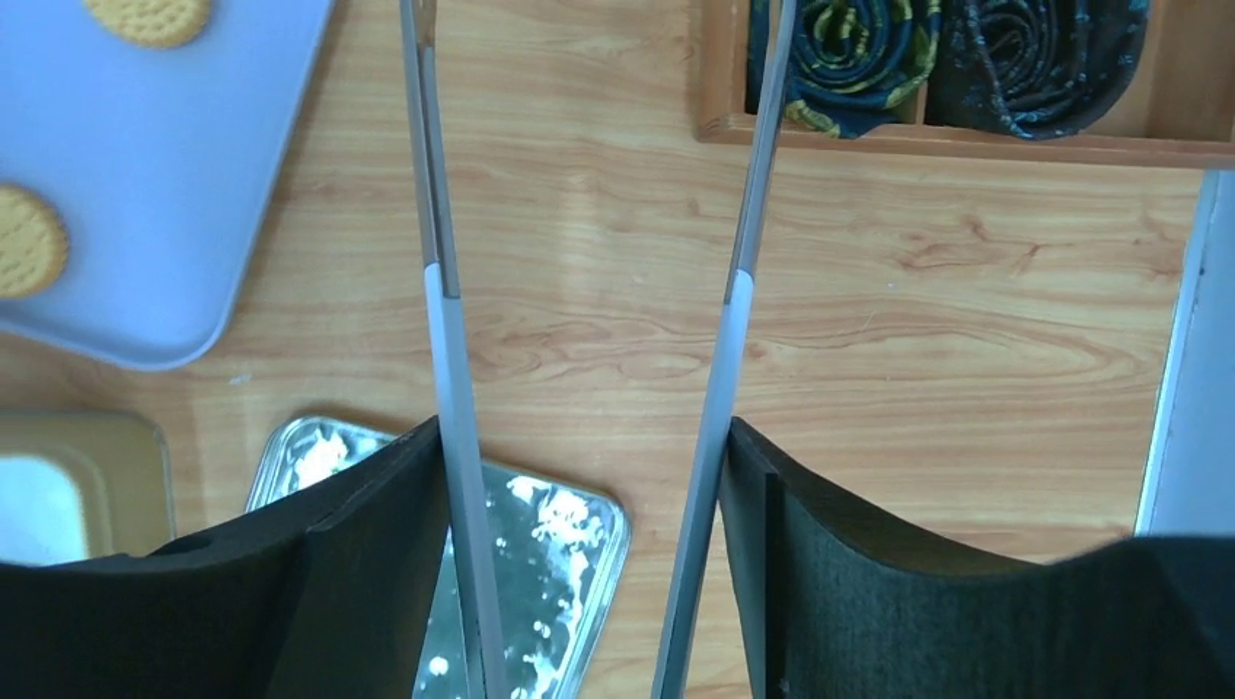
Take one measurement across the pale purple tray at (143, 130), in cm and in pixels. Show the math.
Real size: about 14.0 cm
Edge pixels: (166, 50), (166, 369)
Apparent size = 369 - 50 = 319 px
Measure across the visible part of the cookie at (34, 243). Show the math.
Real size: about 4.2 cm
Edge pixels: (34, 194), (34, 293)
Apparent size = 293 - 194 = 99 px
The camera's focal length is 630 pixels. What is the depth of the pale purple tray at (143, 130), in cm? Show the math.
Depth = focal length * real size / apparent size = 630 * 14.0 / 319 = 27.6 cm
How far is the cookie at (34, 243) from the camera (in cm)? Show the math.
Depth = focal length * real size / apparent size = 630 * 4.2 / 99 = 26.7 cm
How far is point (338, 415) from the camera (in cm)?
31.0
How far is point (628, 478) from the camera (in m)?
0.34
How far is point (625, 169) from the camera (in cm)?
30.9
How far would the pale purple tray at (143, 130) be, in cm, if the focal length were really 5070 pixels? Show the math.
Depth = focal length * real size / apparent size = 5070 * 14.0 / 319 = 222.5 cm
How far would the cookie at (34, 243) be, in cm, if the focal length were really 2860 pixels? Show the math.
Depth = focal length * real size / apparent size = 2860 * 4.2 / 99 = 121.3 cm
